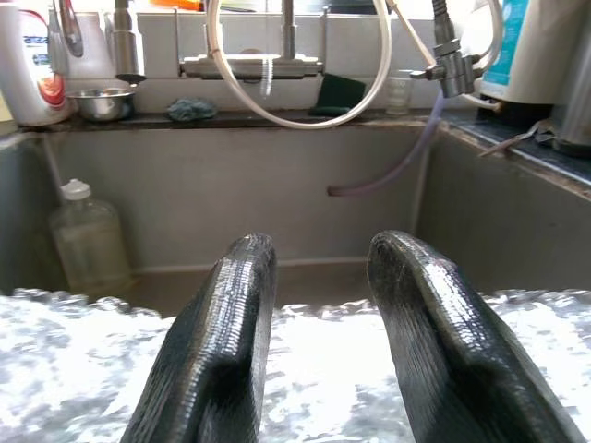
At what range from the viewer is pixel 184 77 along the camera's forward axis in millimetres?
491

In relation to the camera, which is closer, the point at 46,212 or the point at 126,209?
the point at 46,212

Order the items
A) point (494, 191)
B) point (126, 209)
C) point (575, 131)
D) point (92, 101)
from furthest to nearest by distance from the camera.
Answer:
point (126, 209) → point (92, 101) → point (494, 191) → point (575, 131)

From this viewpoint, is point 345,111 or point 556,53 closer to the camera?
point 556,53

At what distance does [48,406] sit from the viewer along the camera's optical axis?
117mm

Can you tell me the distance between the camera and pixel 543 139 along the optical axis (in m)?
0.374

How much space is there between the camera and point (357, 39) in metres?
0.507

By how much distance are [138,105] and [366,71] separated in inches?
12.82

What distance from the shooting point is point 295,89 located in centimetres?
51.9

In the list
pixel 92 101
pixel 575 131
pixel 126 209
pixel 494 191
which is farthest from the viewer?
pixel 126 209

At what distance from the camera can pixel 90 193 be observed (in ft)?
1.514

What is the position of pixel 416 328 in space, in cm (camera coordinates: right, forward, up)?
(2.2, 6.9, -2.0)

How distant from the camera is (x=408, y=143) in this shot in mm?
523

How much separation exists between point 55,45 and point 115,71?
0.827ft

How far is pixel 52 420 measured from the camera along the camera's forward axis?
4.47 inches

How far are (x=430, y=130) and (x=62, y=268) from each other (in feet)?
1.744

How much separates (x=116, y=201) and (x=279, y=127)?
253mm

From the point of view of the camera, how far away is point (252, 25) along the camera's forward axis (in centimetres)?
49.3

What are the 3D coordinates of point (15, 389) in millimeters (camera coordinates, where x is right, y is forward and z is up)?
(-95, 121, -56)

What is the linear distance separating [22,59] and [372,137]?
1.432 ft

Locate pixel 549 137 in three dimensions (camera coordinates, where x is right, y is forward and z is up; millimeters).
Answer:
(253, 368, 86)

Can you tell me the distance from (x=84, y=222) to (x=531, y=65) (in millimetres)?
567
